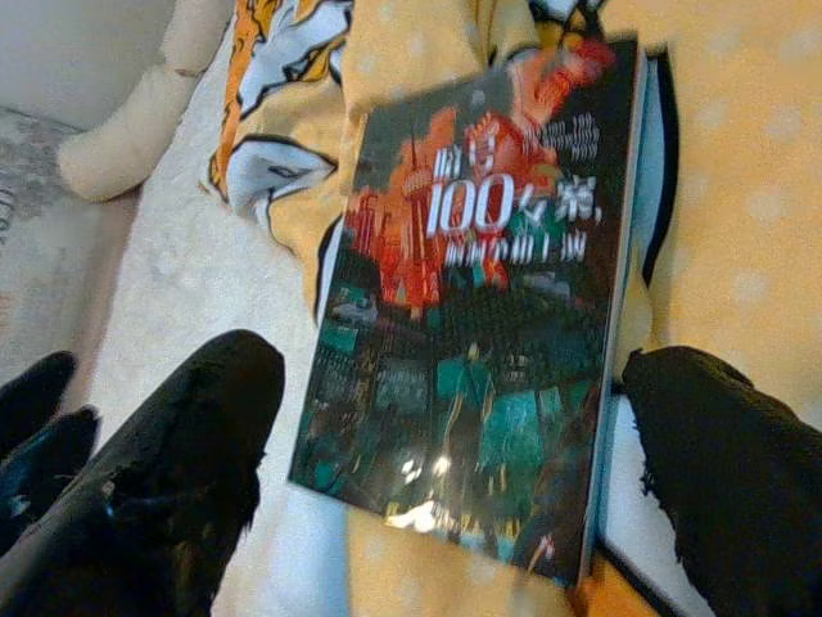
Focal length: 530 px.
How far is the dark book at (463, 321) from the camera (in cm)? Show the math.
Real span ≈ 19.7 cm
Opposite edges: (437, 534), (494, 71)
Span in the image = √((494 − 437)² + (534 − 71)²) = 466 px
Depth = focal length × real span ÷ span in the image = 530 × 19.7 ÷ 466 = 22.4 cm
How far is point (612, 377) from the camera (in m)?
0.18
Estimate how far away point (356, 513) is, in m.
0.23
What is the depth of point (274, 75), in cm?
40.8
